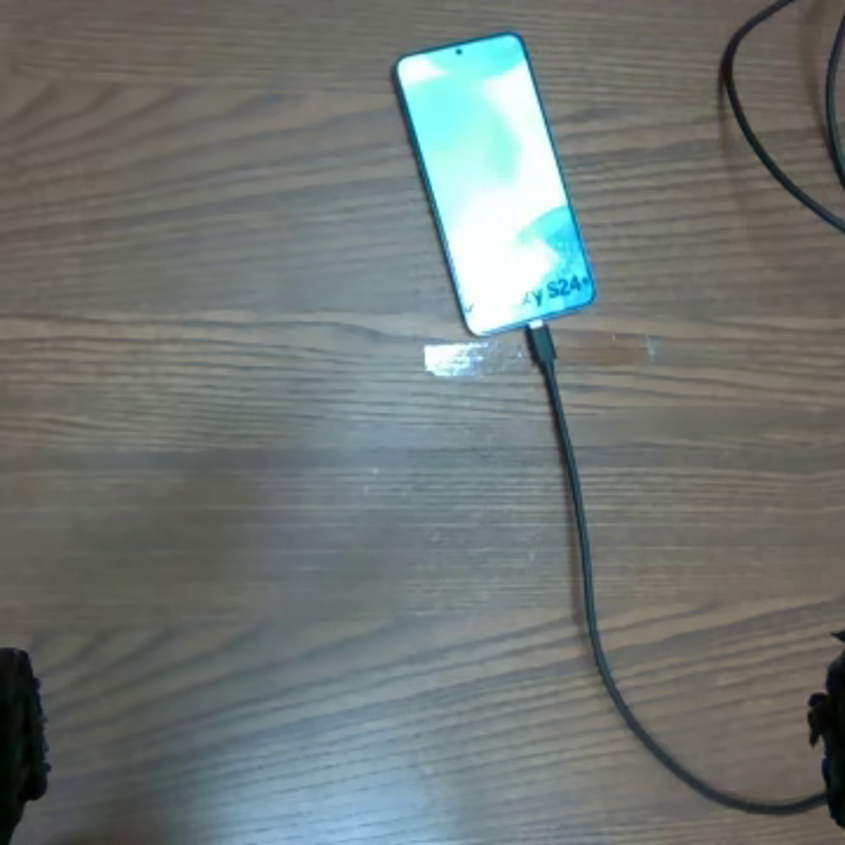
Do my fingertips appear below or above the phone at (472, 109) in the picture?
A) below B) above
A) below
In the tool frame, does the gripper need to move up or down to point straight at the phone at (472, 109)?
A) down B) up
B) up
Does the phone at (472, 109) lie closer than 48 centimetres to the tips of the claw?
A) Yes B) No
A) Yes
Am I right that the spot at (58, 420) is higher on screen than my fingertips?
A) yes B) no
A) yes
